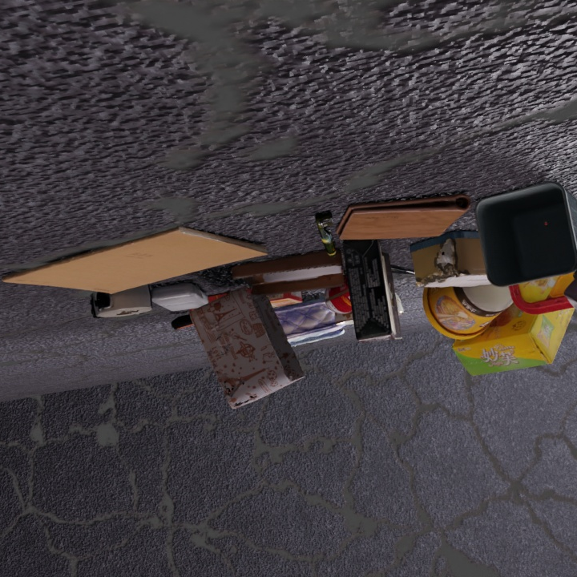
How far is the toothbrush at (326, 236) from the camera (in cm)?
75.8
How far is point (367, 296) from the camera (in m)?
0.84
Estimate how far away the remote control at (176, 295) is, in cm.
96.5
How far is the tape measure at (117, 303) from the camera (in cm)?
87.8
